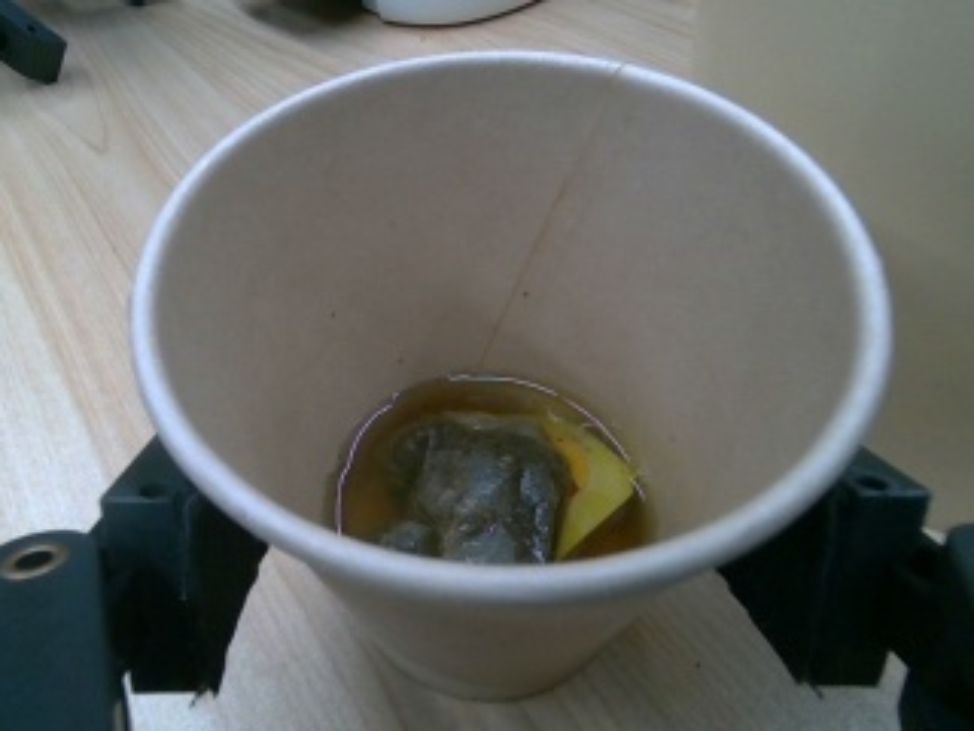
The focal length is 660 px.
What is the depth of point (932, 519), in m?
0.125
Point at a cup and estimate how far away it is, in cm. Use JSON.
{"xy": [534, 217], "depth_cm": 9.8}
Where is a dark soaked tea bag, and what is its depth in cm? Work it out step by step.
Location: (479, 467)
Edges: (396, 476), (559, 499)
Span in the image = √((559 − 396)² + (499 − 476)²) = 165 px
Physical span ≈ 2.8 cm
Depth = focal length × physical span ÷ span in the image = 660 × 2.8 ÷ 165 = 11.2 cm
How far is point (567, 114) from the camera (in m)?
0.087
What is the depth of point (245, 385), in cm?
8.3
